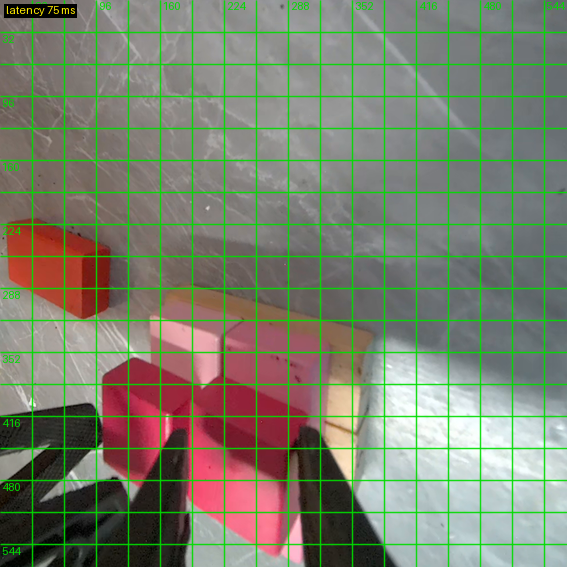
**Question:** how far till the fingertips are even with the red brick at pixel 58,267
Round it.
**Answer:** ~0.09 m

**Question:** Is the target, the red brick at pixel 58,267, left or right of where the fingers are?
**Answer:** left

